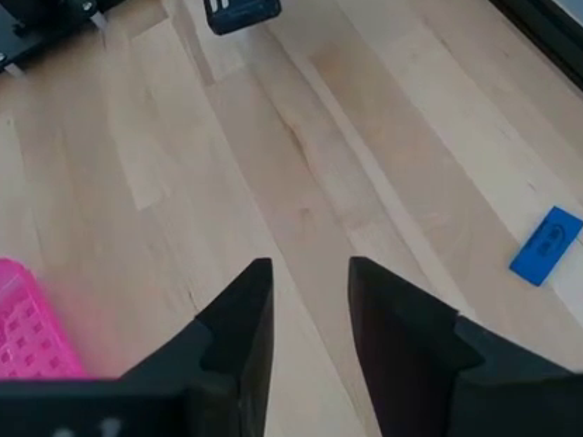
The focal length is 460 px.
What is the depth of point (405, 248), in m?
0.31
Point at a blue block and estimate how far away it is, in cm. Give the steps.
Position in the image: (555, 235)
Edge pixels: (523, 277), (570, 213)
Span in the image = sqrt((570 - 523)^2 + (277 - 213)^2) = 79 px
Real span ≈ 5.0 cm
Distance = focal length * real span / span in the image = 460 * 5.0 / 79 = 29.1 cm
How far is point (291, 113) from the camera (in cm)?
37.5
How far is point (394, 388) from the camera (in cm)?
7.7
